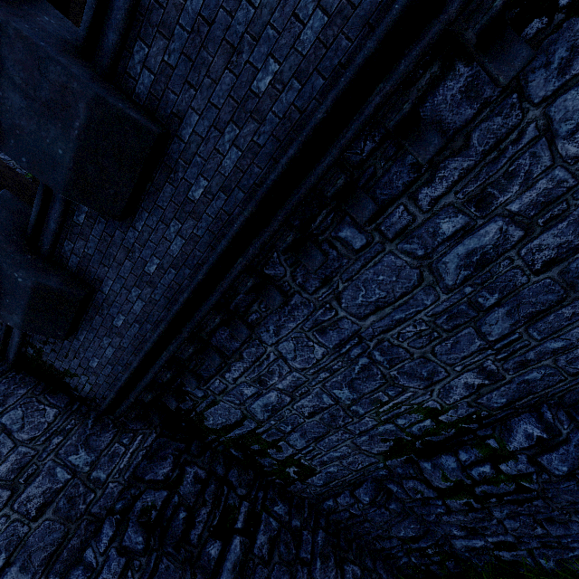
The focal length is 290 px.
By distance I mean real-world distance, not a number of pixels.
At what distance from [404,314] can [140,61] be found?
483cm

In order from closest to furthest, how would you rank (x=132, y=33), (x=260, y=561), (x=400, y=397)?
(x=132, y=33) → (x=400, y=397) → (x=260, y=561)

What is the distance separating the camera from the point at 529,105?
319cm

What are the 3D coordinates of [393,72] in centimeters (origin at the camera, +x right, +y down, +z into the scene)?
(104, -218, 292)

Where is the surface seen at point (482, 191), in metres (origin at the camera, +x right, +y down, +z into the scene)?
(2.46, -1.25, 3.69)

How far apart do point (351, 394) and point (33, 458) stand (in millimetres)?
6515

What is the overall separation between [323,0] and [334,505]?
10.1 metres

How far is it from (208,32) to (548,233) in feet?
15.5

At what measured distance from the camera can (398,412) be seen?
5938mm

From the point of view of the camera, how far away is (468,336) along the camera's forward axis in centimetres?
478

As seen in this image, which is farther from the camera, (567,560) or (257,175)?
(567,560)

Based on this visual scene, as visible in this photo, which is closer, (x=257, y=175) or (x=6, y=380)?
(x=257, y=175)

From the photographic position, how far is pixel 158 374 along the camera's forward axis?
596 centimetres

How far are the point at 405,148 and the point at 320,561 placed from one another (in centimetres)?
932

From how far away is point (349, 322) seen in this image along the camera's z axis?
16.5 feet

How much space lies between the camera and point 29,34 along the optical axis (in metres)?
2.78

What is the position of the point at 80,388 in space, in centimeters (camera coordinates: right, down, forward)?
(-469, 222, 648)

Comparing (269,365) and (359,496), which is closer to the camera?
(269,365)

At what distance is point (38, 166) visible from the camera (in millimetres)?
3393

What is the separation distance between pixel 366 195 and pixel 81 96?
3.32m

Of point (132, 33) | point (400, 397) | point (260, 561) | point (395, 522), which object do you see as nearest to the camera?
point (132, 33)

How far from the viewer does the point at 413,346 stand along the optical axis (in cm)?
506

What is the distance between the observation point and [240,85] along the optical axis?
311 centimetres
